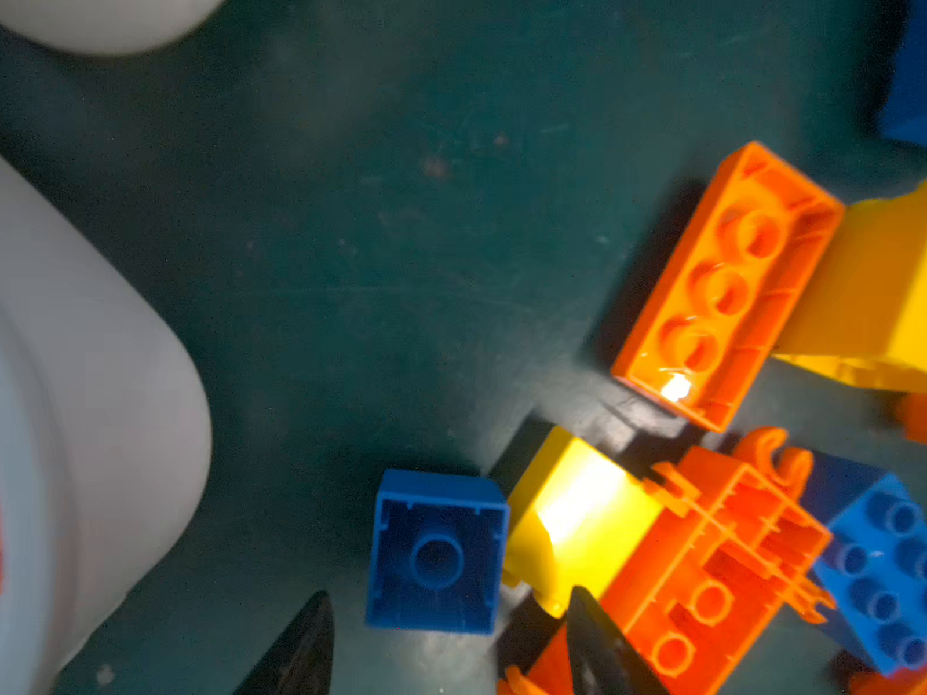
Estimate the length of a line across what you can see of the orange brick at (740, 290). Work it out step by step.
Physical size ≈ 3.4 cm
Opposite edges: (672, 254), (788, 316)
Apparent size = sqrt((788 - 672)^2 + (316 - 254)^2) = 132 px
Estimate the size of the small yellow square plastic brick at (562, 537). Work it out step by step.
Physical size ≈ 3.7 cm
Opposite edges: (531, 586), (612, 462)
Apparent size = sqrt((612 - 531)^2 + (586 - 462)^2) = 148 px
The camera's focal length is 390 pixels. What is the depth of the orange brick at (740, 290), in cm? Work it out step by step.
Distance = focal length * physical size / apparent size = 390 * 3.4 / 132 = 10.0 cm
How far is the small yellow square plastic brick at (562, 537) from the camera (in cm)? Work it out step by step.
Distance = focal length * physical size / apparent size = 390 * 3.7 / 148 = 9.8 cm
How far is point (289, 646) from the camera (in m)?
0.07
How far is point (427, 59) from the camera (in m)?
0.10
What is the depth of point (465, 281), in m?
0.11
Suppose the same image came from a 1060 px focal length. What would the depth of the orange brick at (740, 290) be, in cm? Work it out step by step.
Distance = focal length * physical size / apparent size = 1060 * 3.4 / 132 = 27.3 cm
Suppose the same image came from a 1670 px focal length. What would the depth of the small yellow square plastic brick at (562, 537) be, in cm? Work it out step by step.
Distance = focal length * physical size / apparent size = 1670 * 3.7 / 148 = 41.8 cm
